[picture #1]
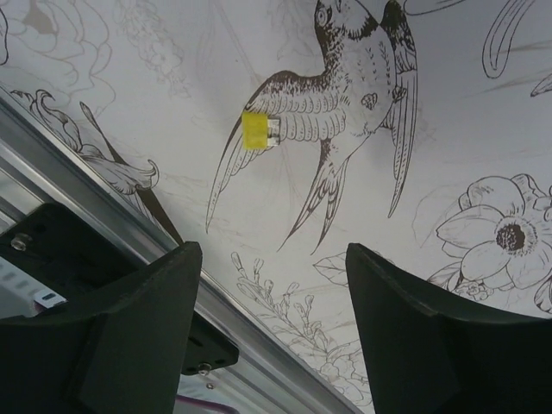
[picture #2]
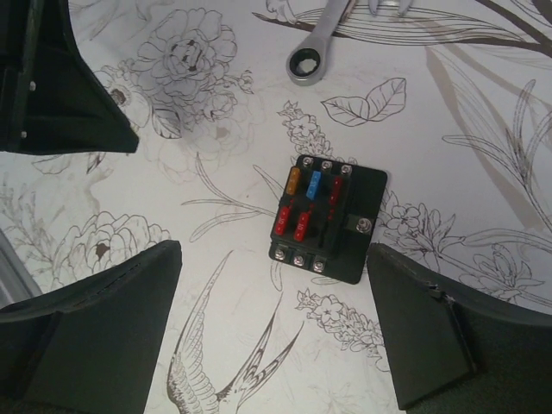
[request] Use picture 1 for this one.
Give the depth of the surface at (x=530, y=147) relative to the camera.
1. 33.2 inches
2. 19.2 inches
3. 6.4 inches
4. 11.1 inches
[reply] 3. 6.4 inches
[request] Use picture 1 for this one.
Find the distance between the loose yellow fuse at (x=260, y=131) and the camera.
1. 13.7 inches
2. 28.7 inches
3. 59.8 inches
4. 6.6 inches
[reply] 4. 6.6 inches
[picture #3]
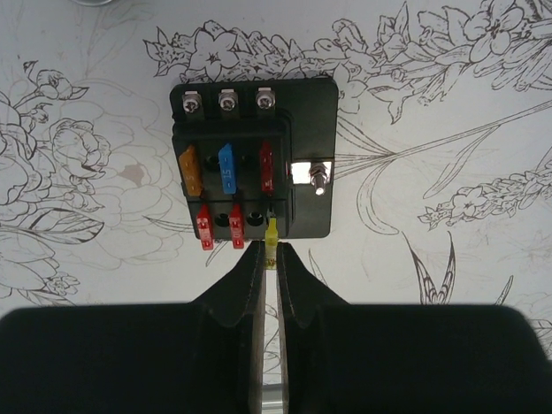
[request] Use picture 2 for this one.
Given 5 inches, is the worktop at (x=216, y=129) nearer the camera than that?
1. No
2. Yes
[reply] 1. No
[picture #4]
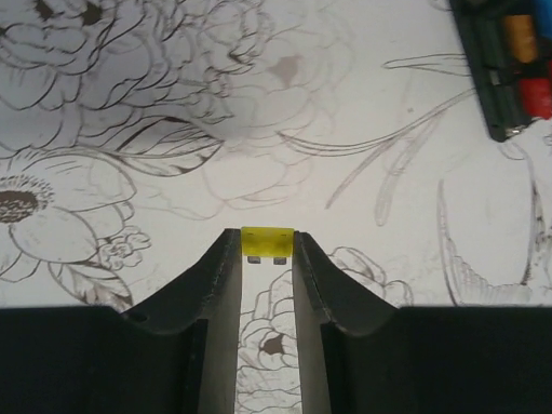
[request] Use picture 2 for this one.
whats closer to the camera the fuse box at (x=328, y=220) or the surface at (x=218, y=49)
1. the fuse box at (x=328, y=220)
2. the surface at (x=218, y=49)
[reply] 1. the fuse box at (x=328, y=220)
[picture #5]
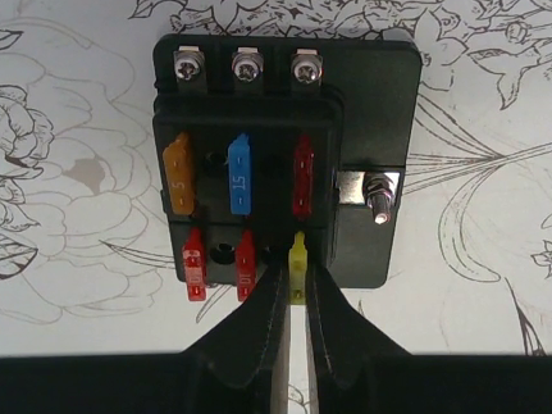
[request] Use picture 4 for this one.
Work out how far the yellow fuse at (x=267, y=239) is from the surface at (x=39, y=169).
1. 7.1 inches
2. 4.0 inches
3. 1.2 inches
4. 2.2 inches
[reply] 2. 4.0 inches
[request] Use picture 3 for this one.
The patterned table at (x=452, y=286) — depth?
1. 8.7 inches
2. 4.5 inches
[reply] 1. 8.7 inches
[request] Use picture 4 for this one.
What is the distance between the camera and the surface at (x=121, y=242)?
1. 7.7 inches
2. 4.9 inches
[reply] 1. 7.7 inches
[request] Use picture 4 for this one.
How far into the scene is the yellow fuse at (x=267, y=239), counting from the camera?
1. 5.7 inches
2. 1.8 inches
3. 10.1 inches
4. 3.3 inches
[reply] 1. 5.7 inches
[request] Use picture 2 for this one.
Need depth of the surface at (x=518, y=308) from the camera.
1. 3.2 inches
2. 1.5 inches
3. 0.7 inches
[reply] 1. 3.2 inches
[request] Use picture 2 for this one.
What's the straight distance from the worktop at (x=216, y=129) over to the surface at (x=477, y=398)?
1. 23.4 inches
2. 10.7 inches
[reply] 2. 10.7 inches
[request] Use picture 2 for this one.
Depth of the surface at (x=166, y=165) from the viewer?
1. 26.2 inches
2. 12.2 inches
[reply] 2. 12.2 inches
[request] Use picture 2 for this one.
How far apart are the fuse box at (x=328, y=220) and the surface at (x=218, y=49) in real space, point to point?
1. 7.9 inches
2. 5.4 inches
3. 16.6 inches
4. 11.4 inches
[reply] 1. 7.9 inches
